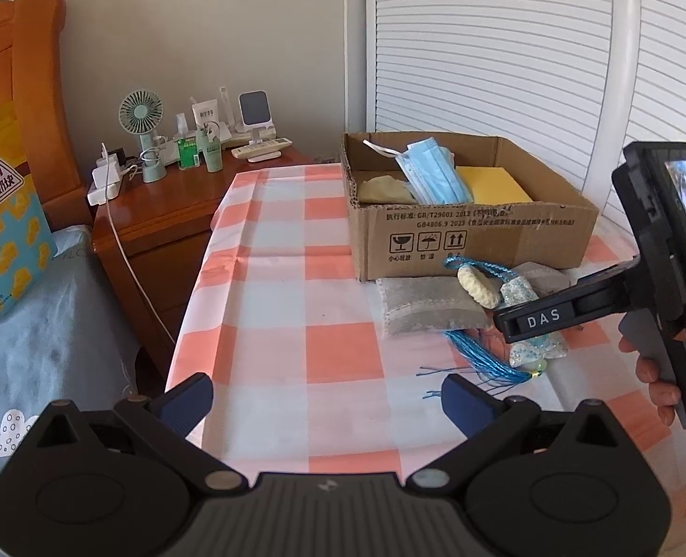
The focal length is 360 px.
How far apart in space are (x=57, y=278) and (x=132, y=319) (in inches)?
7.58

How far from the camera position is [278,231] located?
38.3 centimetres

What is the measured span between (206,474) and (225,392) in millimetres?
182

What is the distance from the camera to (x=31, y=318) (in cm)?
37.3

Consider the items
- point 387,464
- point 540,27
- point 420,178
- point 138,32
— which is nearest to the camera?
point 387,464

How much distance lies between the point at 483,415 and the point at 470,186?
325 mm

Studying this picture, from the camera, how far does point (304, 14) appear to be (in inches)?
30.93

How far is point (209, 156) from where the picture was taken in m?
0.655

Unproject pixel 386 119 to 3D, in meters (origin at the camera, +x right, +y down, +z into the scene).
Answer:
(0.133, -0.475, 0.977)

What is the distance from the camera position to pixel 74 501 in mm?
39

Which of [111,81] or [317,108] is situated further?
[317,108]

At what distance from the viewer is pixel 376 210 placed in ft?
0.872

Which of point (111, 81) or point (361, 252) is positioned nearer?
point (361, 252)

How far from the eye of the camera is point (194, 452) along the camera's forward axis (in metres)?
0.063

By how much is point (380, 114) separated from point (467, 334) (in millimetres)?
907

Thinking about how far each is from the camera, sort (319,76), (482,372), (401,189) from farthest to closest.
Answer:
(319,76), (401,189), (482,372)

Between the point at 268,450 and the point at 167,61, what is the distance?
0.916m

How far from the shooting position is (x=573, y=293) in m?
0.159

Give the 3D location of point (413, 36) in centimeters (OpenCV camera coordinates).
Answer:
(18.6, -61.9, 73.4)

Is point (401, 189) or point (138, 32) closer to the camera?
point (401, 189)

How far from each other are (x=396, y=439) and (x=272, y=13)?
3.316 feet

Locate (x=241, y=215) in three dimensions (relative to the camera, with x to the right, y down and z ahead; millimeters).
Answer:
(-122, -77, 412)

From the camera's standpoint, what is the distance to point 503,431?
0.068 m
